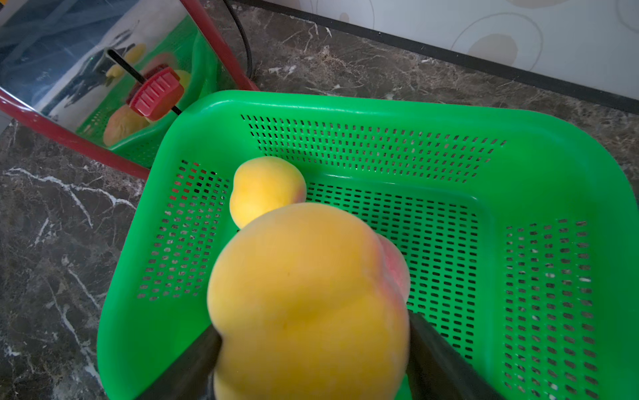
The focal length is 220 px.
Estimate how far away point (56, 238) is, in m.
0.337
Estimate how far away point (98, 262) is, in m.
0.315
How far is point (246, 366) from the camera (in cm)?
6.7
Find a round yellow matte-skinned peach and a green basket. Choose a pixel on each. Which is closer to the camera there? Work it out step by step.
Round yellow matte-skinned peach: pixel (309, 315), depth ≈ 6.7 cm
Green basket: pixel (498, 196), depth ≈ 22.6 cm
Depths: 6.7 < 22.6
Closer: round yellow matte-skinned peach
